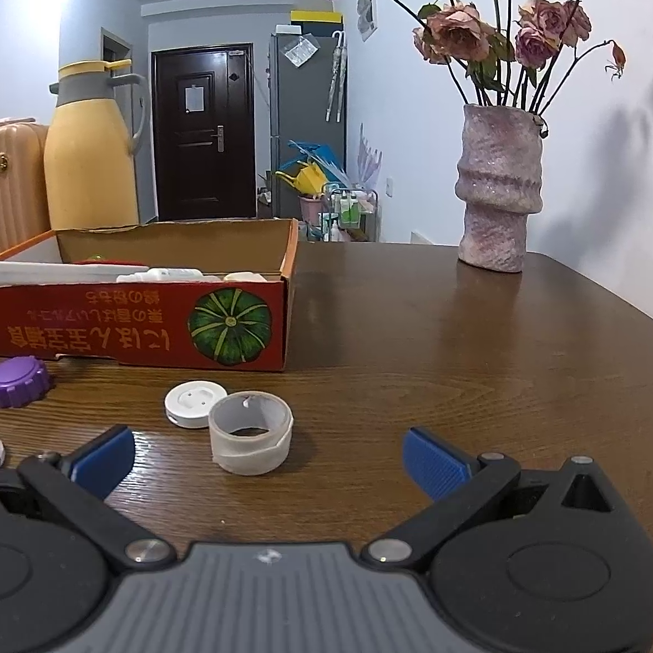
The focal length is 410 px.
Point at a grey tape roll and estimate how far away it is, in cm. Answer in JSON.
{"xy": [237, 454], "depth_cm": 20.1}
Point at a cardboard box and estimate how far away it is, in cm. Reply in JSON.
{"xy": [209, 325], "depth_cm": 28.5}
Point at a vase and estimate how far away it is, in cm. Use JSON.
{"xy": [499, 168], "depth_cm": 46.3}
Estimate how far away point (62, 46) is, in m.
2.06
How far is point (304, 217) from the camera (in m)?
2.79
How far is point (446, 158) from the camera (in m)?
1.14
